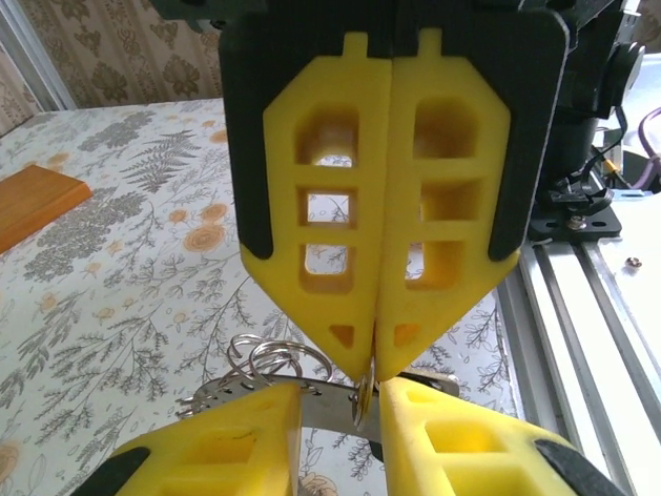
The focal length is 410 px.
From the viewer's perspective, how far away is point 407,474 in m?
0.06

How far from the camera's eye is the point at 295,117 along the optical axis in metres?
0.06

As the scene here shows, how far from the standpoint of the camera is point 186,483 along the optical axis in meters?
0.06

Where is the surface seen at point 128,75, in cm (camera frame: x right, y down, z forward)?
(-35.6, -30.5, 71.8)

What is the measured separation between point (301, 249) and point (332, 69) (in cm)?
3.0

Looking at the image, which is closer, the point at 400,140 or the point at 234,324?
the point at 400,140

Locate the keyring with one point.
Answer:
(364, 400)

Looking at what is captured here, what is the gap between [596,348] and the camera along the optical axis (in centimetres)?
25.7

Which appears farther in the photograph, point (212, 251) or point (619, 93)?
point (212, 251)

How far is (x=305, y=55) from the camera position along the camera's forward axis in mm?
60

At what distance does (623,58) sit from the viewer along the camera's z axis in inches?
11.29

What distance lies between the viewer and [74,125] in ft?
2.15

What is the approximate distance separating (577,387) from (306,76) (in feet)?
0.85

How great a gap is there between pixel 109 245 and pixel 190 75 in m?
0.42

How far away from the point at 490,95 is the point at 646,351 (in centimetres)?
27.1

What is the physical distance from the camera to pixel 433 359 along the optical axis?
0.870 feet

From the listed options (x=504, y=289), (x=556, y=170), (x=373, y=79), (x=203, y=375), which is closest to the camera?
(x=373, y=79)

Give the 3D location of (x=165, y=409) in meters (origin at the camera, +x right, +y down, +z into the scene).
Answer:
(-0.107, 0.104, 0.264)
